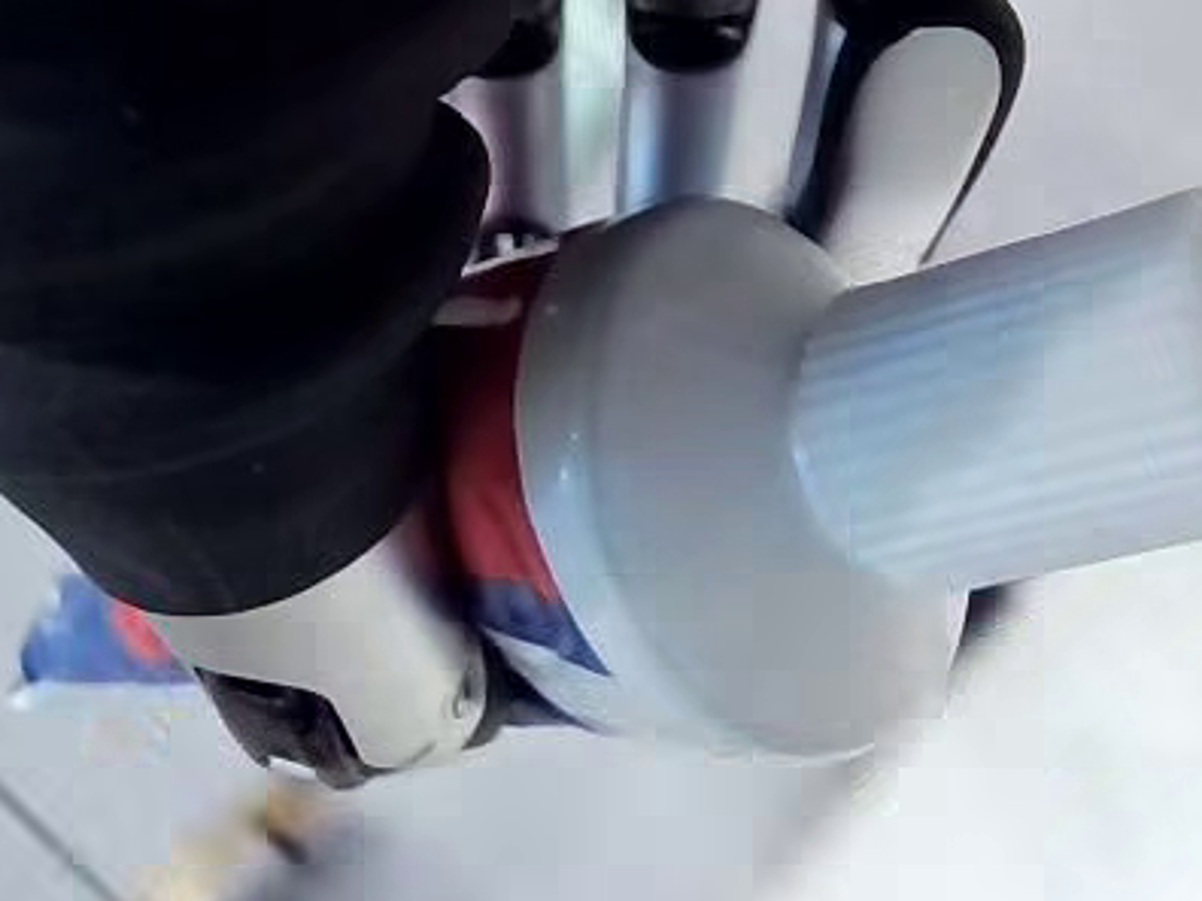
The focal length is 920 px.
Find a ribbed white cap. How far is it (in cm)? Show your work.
Location: (1085, 392)
Opposite edges: (1016, 247), (1083, 562)
Size in pixels = √((1083 − 1016)² + (562 − 247)²) = 322 px
Real size ≈ 2.7 cm
Distance = focal length × real size ÷ size in pixels = 920 × 2.7 ÷ 322 = 7.7 cm
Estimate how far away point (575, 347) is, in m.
0.080
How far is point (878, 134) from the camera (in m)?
0.105
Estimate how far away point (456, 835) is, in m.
0.536
